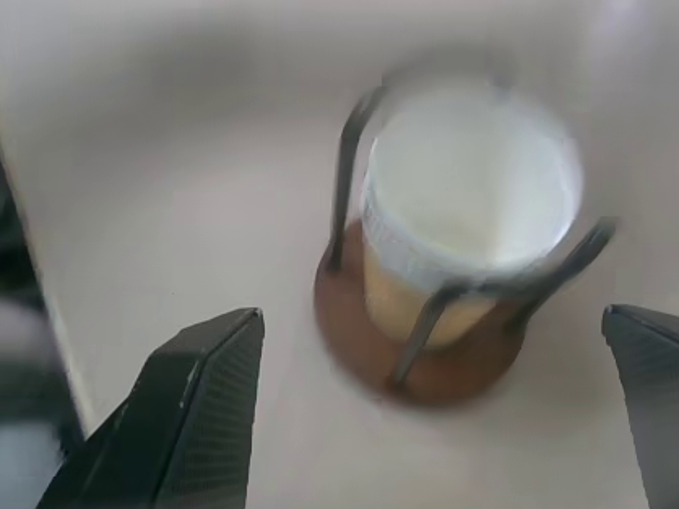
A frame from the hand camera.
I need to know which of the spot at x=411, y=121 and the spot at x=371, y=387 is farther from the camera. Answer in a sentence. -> Of the spot at x=411, y=121 and the spot at x=371, y=387, the more remote from the camera is the spot at x=371, y=387.
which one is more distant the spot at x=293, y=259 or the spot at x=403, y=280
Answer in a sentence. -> Between the spot at x=293, y=259 and the spot at x=403, y=280, the object deeper in the scene is the spot at x=293, y=259.
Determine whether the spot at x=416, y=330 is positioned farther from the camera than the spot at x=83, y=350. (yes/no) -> No.
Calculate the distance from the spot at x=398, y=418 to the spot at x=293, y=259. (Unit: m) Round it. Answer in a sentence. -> The real-world distance between the spot at x=398, y=418 and the spot at x=293, y=259 is approximately 0.09 metres.
